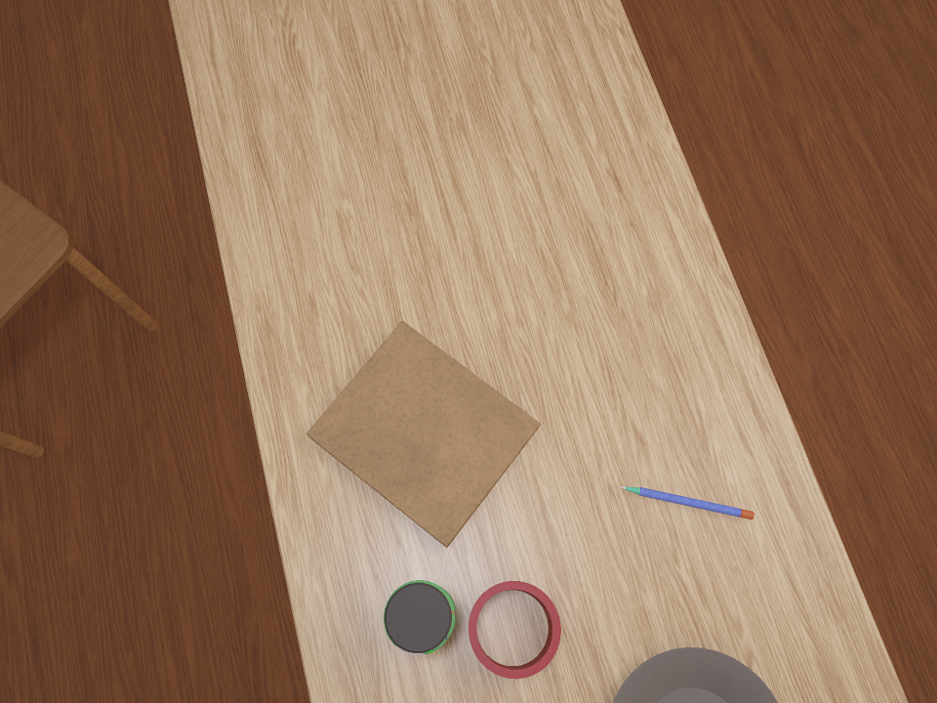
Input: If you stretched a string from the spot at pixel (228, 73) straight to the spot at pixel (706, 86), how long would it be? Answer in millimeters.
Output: 1470 mm
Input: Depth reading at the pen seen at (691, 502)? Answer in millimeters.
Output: 870 mm
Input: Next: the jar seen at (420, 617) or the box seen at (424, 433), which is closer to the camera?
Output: the jar
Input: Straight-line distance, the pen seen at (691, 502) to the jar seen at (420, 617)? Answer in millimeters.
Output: 334 mm
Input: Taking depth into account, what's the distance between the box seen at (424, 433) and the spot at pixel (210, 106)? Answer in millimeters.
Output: 520 mm
